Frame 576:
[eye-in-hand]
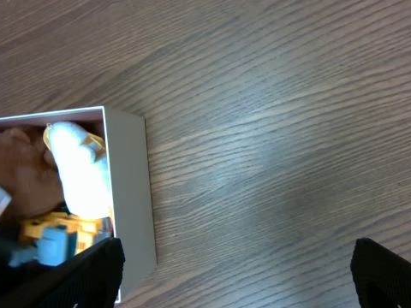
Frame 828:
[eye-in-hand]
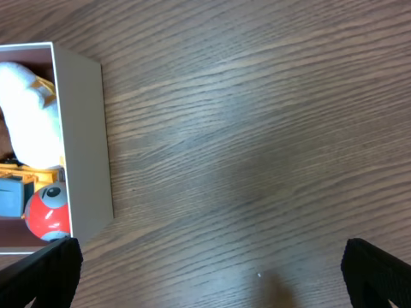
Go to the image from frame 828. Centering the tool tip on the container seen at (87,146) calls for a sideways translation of 0.126 m to the left.
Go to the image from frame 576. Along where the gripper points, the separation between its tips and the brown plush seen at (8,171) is 0.188 m.
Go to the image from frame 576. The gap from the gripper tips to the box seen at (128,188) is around 0.234 m.
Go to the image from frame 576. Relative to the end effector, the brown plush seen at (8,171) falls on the left.
